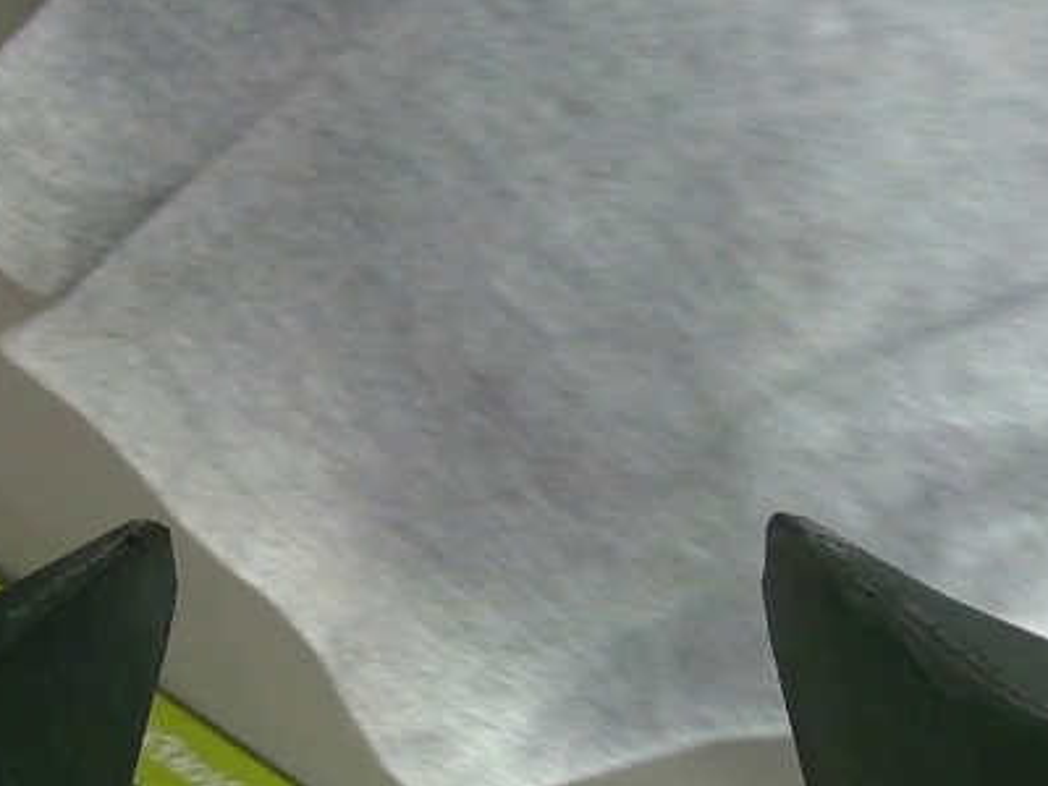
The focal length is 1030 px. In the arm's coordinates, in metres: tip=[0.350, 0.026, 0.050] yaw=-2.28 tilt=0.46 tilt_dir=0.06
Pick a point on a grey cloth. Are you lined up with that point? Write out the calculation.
Grey cloth: pixel (818, 168)
Where the gripper would land: (527, 430)
Offset right in the image ≈ 0.040 m
Offset up in the image ≈ 0.050 m
Image right, in the arm's axes = (cos(yaw), sin(yaw)) = (cos(-2.28), sin(-2.28)) = (-0.651, -0.759)
Image up, in the arm's axes = (-sin(yaw), cos(yaw)) = (0.759, -0.651)
Move = offset right × image right + offset up × image up = 0.040 × (-0.651, -0.759) + 0.050 × (0.759, -0.651) = (0.012, -0.063) m
New position = tip + move = (0.350, 0.026) + (0.012, -0.063) = (0.362, -0.037) m
Length of the move = √(0.012² + (-0.063)²) = 0.064 m
Lined up (within 0.02 m)? 0.064 ≥ 0.02, so no
